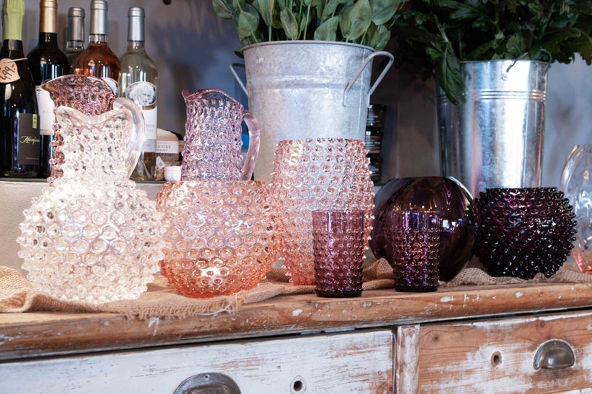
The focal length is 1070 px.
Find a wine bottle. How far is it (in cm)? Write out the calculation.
Position in the image: (140, 89)
Endpoints: (132, 7), (149, 179)
Size in the image = √((149 − 132)² + (179 − 7)²) = 173 px
Actual size ≈ 30.3 cm
Distance from the camera = focal length × actual size / size in the image = 1070 × 30.3 / 173 = 187.4 cm
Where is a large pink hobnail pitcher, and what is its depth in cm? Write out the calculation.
Position in the image: (78, 100)
Endpoints: (47, 179), (89, 76)
Size in the image = √((89 − 47)² + (179 − 76)²) = 111 px
Actual size ≈ 15.4 cm
Distance from the camera = focal length × actual size / size in the image = 1070 × 15.4 / 111 = 148.5 cm
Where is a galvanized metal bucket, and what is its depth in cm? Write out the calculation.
Position in the image: (307, 91)
Endpoints: (249, 110), (391, 63)
Size in the image = √((391 − 249)² + (110 − 63)²) = 150 px
Actual size ≈ 25.8 cm
Distance from the camera = focal length × actual size / size in the image = 1070 × 25.8 / 150 = 184.0 cm
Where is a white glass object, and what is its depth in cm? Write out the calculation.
Position in the image: (92, 216)
Endpoints: (86, 301), (101, 114)
Size in the image = √((101 − 86)² + (301 − 114)²) = 188 px
Actual size ≈ 24.5 cm
Distance from the camera = focal length × actual size / size in the image = 1070 × 24.5 / 188 = 139.4 cm
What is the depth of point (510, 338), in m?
1.615
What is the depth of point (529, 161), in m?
2.049
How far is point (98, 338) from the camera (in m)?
1.331
